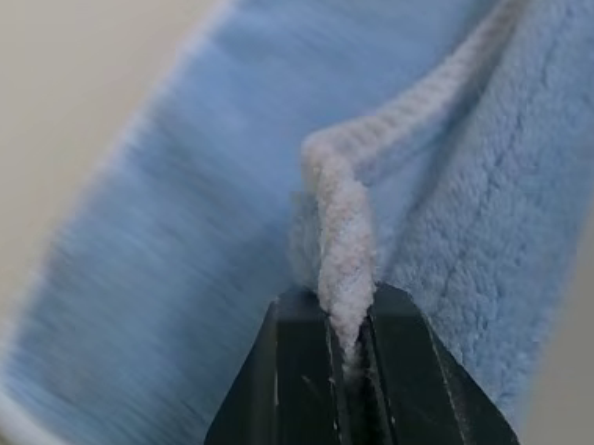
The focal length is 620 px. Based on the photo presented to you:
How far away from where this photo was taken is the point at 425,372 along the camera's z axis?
0.07m

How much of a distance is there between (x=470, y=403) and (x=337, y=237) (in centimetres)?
2.9

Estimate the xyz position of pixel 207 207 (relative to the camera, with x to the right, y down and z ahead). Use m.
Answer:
(-0.019, -0.003, 0.128)

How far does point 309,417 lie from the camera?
2.47 inches

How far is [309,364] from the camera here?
6.8cm

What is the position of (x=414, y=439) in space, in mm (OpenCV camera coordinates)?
(12, 22, 61)

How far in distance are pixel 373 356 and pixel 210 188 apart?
0.07 meters

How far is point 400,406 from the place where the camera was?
64 mm

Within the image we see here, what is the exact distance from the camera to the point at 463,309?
9.7 centimetres

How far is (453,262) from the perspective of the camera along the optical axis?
4.02 inches

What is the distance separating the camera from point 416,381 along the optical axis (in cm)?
6.6

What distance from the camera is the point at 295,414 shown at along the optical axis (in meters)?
0.06

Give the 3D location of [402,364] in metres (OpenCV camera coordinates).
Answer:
(0.011, 0.016, 0.068)

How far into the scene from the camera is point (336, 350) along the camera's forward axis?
0.234 feet
